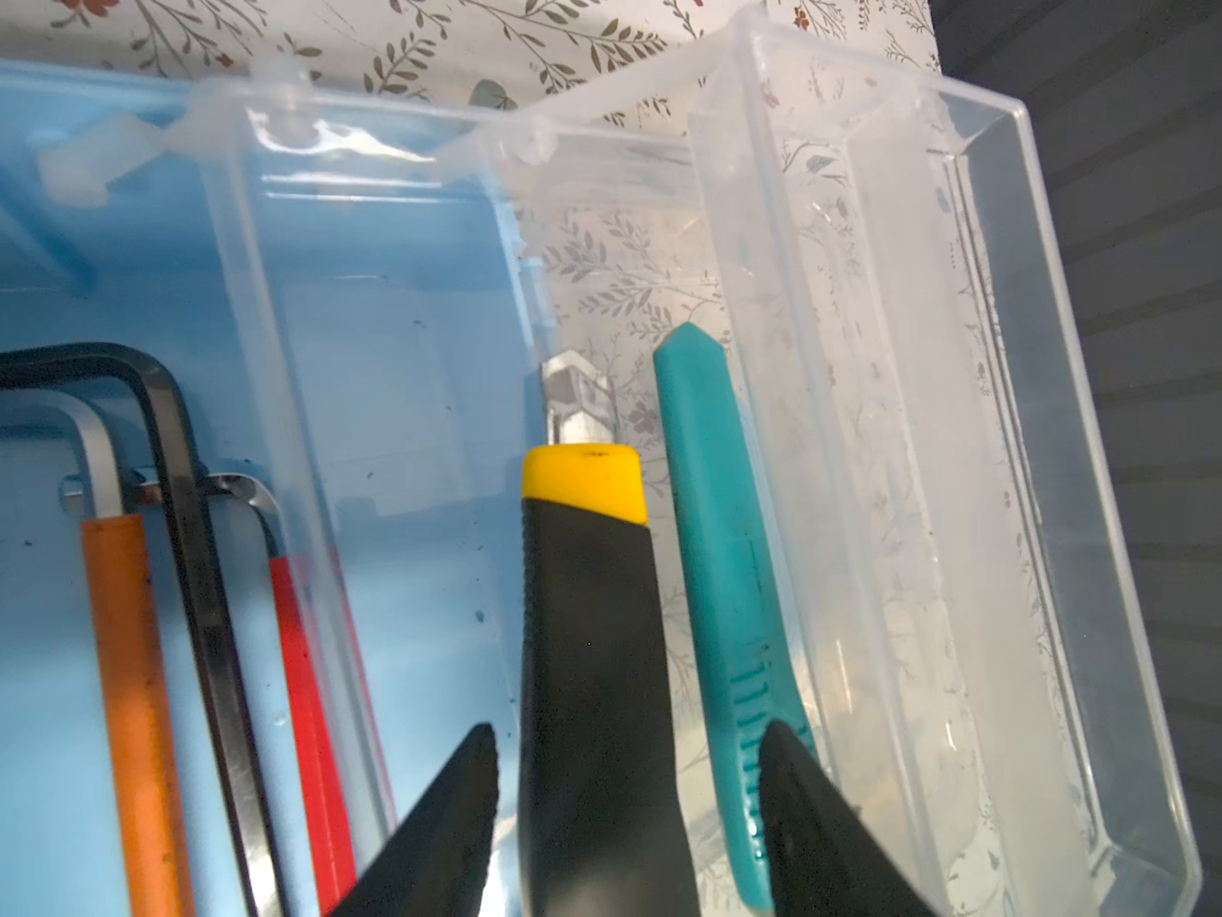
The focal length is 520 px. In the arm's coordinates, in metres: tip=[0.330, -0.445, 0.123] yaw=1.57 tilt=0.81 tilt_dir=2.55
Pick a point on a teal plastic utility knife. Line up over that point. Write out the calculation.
Teal plastic utility knife: pixel (745, 670)
Going straight down, the gripper lands at: (584, 732)
Gap right in the picture ≈ 0.045 m
Gap up in the picture ≈ 0.007 m
Picture right, in the arm's axes = (cos(yaw), sin(yaw)) = (cos(1.57), sin(1.57)) = (0.001, 1.000)
Picture up, in the arm's axes = (-sin(yaw), cos(yaw)) = (-1.000, 0.001)
Move = gap right × picture right + gap up × picture up = 0.045 × (0.001, 1.000) + 0.007 × (-1.000, 0.001) = (-0.007, 0.045) m
New position = tip + move = (0.330, -0.445) + (-0.007, 0.045) = (0.323, -0.400) m
Distance to move = √((-0.007)² + 0.045²) = 0.046 m
Lined up already (within 0.02 m)? 0.046 ≥ 0.02, so no
